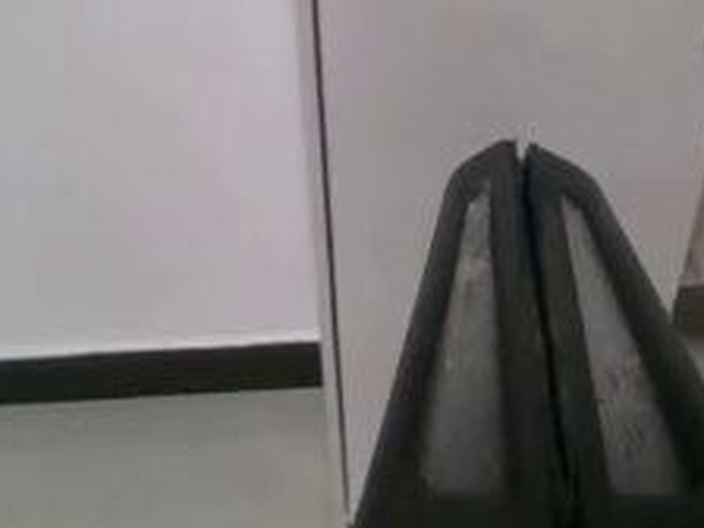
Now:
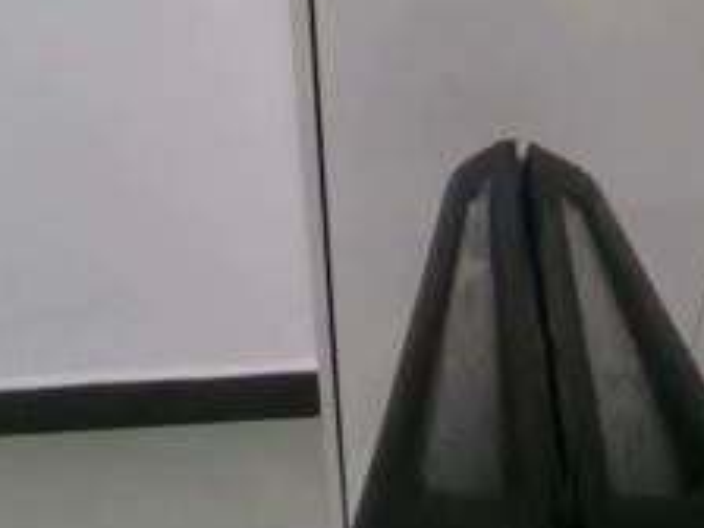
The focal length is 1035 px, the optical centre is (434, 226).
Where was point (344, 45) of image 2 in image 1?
[343, 2]
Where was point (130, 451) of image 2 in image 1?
[137, 419]
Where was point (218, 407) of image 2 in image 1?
[222, 376]
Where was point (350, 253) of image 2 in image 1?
[349, 204]
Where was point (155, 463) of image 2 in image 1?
[161, 431]
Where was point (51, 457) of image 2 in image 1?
[61, 425]
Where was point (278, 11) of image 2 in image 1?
out of view
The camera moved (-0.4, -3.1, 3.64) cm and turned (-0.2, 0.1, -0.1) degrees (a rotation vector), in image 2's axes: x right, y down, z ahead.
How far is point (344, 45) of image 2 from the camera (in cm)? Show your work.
Same point in image 1: (343, 2)
Lens distortion: small
With the camera's turn undone = (343, 2) rotated by (0.2, -0.1, 0.1) degrees = (342, -2)
Disparity in y = -2 - 45 = -47 px
Pixels from centre = -2 - 226 = -228 px
Depth = (focal length * move down - pixels from centre * move ahead) / disparity = (1035 * (-3.1) - (-228) * 3.64) / (-47) = (-3208.5 - (-829.92)) / (-47) = -2378.58 / (-47) = 50.6 cm
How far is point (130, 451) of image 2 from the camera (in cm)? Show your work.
Same point in image 1: (137, 419)
Lens distortion: small
With the camera's turn undone = (137, 419) rotated by (0.2, -0.1, 0.1) degrees = (135, 415)
Disparity in y = 415 - 451 = -36 px
Pixels from centre = 415 - 226 = 189 px
Depth = (focal length * move down - pixels from centre * move ahead) / disparity = (1035 * (-3.1) - 189 * 3.64) / (-36) = (-3208.5 - 687.96) / (-36) = -3896.46 / (-36) = 108.2 cm
